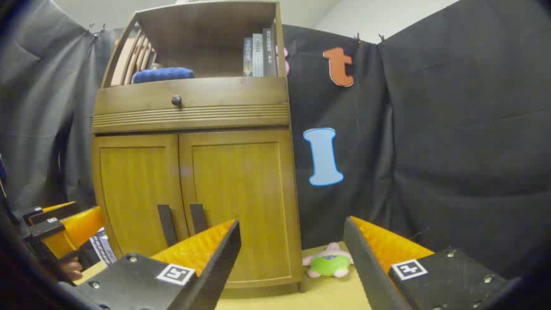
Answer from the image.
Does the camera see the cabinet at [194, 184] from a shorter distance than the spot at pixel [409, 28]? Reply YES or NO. YES.
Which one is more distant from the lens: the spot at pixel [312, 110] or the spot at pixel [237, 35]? Looks like the spot at pixel [312, 110].
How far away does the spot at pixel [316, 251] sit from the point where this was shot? About 0.908m from the camera.
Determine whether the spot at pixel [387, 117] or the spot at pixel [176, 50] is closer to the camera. The spot at pixel [176, 50] is nearer the lens.
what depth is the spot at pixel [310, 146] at It's about 0.957m away.
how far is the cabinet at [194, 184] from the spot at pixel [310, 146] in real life I get 0.630m.
